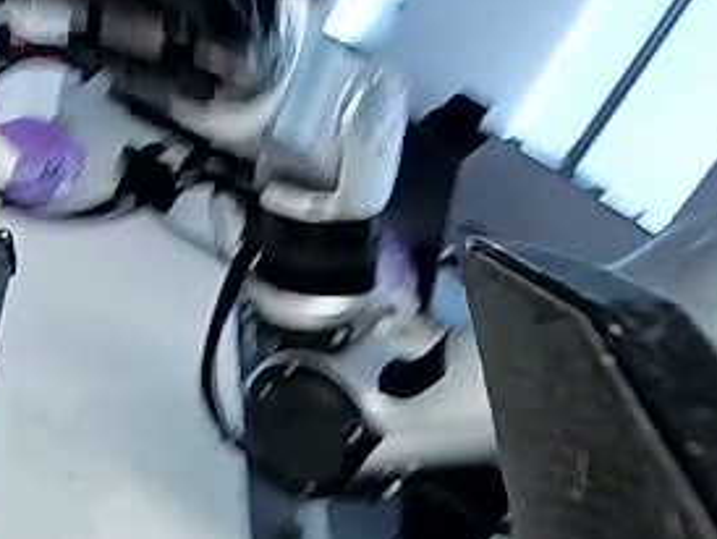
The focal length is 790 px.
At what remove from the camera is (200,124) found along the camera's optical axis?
0.955 feet

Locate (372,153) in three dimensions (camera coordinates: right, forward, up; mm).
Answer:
(6, 347, 51)

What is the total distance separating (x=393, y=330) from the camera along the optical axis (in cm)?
40.8

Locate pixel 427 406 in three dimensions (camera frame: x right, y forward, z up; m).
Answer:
(0.033, 0.401, -0.067)

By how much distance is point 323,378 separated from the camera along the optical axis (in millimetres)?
396

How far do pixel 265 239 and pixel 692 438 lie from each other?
12.57 inches

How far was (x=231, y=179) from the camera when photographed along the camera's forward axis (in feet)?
1.118

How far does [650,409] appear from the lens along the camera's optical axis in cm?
6.4

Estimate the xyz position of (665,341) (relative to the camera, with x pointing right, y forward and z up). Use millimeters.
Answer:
(25, 70, -6)

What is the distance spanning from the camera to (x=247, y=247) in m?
0.384

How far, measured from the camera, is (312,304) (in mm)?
385

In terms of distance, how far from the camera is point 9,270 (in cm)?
9.5

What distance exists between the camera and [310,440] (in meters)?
0.402
